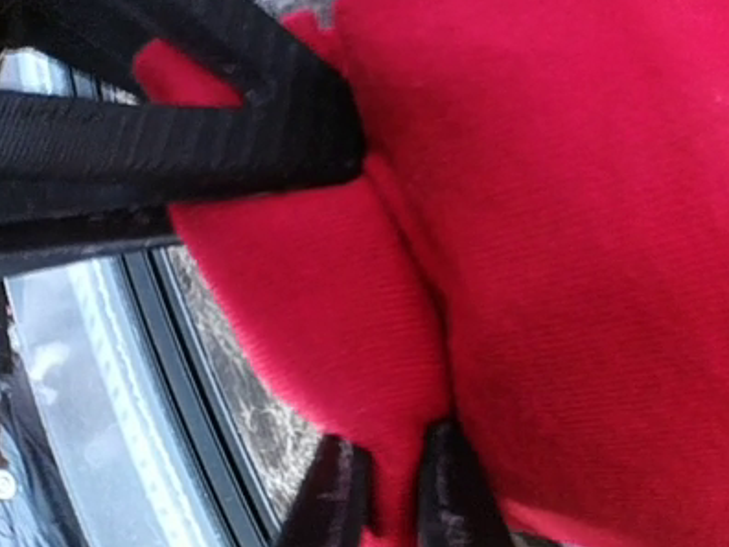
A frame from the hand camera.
the red fabric near 665,229 horizontal side vs hand = Right.
